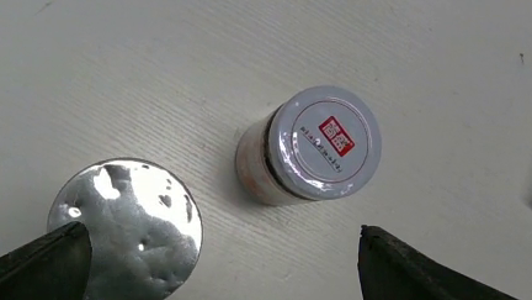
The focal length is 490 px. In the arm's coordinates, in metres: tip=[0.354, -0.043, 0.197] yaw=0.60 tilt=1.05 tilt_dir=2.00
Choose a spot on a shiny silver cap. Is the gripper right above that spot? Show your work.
Shiny silver cap: pixel (138, 211)
Where the gripper would land: (199, 236)
Gap right in the image ~ -0.024 m
Gap up in the image ~ 0.009 m
Image right, in the arm's axes = (cos(yaw), sin(yaw)) = (cos(0.60), sin(0.60)) = (0.825, 0.565)
Image up, in the arm's axes = (-sin(yaw), cos(yaw)) = (-0.565, 0.825)
Move = gap right * image right + gap up * image up = -0.024 * (0.825, 0.565) + 0.009 * (-0.565, 0.825) = (-0.025, -0.006) m
Goal = tip + move = (0.354, -0.043) + (-0.025, -0.006) = (0.329, -0.049) m
Length of the move = sqrt((-0.025)**2 + (-0.006)**2) = 0.026 m
Lined up (within 0.02 m)? 0.026 >= 0.02, so no
